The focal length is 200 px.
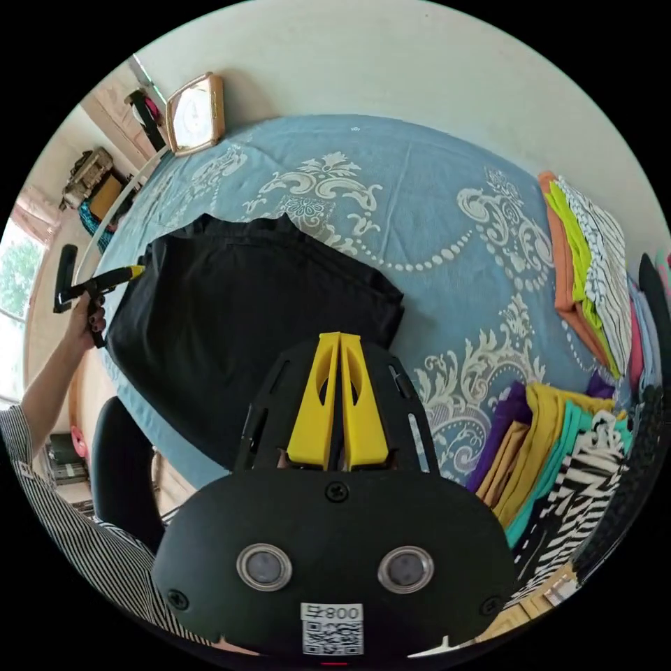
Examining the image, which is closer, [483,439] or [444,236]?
[483,439]

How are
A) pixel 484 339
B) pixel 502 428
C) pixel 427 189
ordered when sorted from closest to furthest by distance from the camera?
pixel 502 428 → pixel 484 339 → pixel 427 189

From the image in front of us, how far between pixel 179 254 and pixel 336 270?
1.401ft

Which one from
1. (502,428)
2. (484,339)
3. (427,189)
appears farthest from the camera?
(427,189)

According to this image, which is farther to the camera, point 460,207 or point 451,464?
point 460,207

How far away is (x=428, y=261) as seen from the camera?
318 mm

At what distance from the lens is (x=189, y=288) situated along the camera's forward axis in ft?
1.19

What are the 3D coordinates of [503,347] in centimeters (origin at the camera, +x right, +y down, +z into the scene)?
(28.7, 0.9, 27.1)

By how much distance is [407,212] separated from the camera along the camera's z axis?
1.127 feet

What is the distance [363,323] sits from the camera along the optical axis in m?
0.29

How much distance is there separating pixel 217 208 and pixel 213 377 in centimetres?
47.1

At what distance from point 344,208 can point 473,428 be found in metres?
0.48

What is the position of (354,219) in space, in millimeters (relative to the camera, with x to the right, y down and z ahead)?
(31, -249, 354)

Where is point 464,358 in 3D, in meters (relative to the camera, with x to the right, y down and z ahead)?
(0.203, 0.026, 0.280)

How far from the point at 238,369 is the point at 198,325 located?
0.471 ft

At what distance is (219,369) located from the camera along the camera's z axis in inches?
12.46

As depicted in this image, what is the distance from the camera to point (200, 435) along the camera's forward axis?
0.29 m

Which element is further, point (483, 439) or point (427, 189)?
point (427, 189)

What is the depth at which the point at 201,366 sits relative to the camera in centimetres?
32.3

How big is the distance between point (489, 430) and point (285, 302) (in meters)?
0.41

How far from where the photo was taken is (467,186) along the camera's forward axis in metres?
0.34

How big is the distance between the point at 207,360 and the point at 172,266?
11.43 inches

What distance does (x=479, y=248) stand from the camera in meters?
0.31
